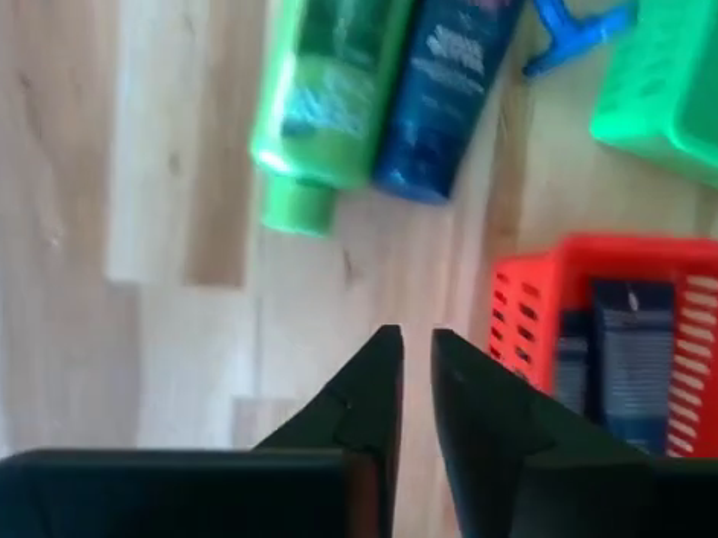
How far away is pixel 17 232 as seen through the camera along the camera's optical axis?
158 mm

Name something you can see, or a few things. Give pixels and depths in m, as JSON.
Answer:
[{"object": "bright green bottle", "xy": [326, 101], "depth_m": 0.152}, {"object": "dark blue tube", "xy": [448, 83], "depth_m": 0.161}, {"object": "dark flat packet", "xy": [631, 360], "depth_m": 0.194}]

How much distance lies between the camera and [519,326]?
16.4 centimetres

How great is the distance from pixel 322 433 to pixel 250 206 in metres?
0.12

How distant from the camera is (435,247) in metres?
0.19

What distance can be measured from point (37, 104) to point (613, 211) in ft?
0.71

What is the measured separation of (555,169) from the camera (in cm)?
19.9

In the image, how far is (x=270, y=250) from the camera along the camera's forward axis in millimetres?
177

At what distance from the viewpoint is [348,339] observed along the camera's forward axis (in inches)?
7.42

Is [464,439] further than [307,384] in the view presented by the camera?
No

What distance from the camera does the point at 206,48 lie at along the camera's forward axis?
164 millimetres

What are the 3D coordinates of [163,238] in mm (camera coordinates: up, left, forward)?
(10, 66, 169)

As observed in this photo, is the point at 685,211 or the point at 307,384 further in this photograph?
the point at 685,211

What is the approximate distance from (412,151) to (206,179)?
7.0 centimetres

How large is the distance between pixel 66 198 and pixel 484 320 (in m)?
0.16

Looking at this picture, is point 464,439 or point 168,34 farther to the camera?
point 168,34

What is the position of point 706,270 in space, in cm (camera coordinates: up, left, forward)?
(-0.1, -13.7, 19.0)

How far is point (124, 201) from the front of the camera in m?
0.16
